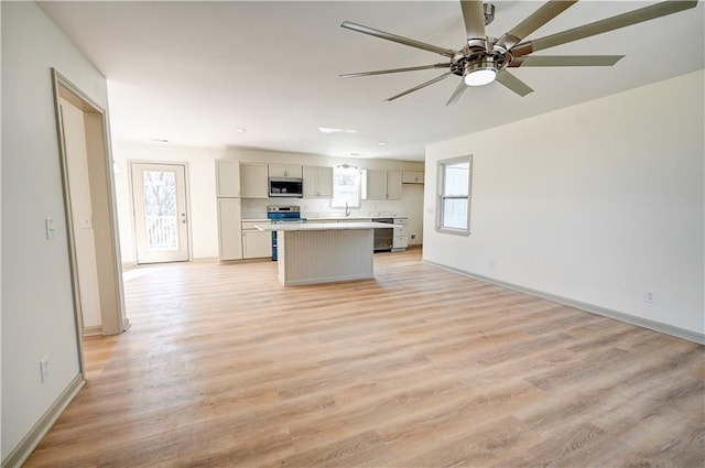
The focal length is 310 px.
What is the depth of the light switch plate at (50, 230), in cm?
182.4
